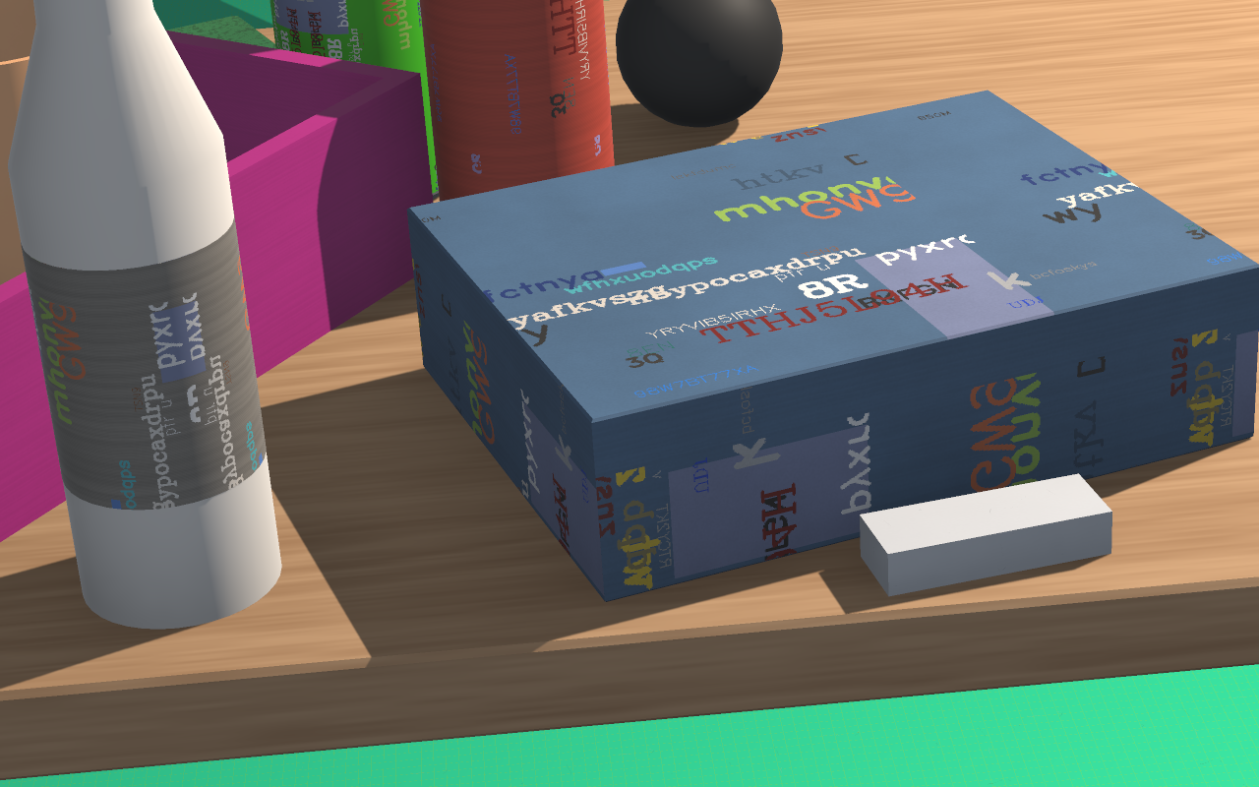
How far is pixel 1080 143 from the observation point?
1.09 metres

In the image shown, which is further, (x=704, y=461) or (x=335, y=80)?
(x=335, y=80)

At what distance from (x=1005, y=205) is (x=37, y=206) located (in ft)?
1.04

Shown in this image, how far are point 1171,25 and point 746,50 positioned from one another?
22.7 cm

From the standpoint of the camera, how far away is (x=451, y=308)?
2.905ft

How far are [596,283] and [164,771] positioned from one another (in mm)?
1470

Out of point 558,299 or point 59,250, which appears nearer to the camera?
point 59,250

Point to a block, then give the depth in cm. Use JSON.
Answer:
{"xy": [985, 534], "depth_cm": 78.7}

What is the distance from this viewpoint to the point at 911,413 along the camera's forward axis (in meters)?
0.81

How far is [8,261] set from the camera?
953 mm

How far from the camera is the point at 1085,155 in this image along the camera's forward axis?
0.92m

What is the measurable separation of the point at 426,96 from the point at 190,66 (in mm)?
91

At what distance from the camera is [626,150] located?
1.11m

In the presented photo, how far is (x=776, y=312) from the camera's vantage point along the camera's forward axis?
822mm

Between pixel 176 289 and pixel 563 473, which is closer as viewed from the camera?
pixel 176 289

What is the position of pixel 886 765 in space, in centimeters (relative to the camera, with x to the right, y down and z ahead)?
(20.6, 29.8, 217.5)

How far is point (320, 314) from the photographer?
3.165 feet

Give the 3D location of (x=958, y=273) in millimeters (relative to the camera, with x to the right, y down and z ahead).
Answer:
(102, -37, 839)
